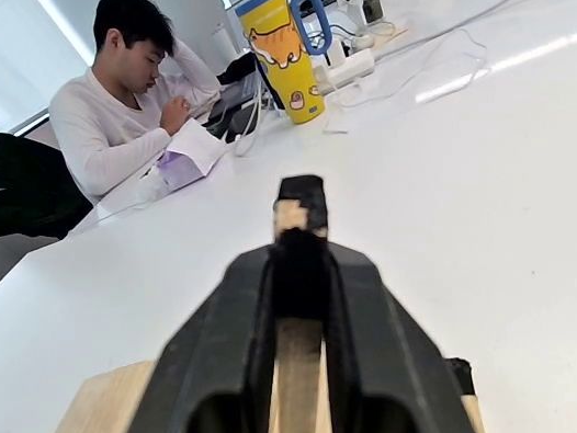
Input: distance from camera to the leg located at (300, 351) in cm?
Output: 9.3
Input: Which one is closer up, pixel (131, 377) or pixel (370, 41)?
Output: pixel (131, 377)
Input: Any idea how far pixel (35, 345) is from pixel (45, 346) in cm?
Output: 3.0
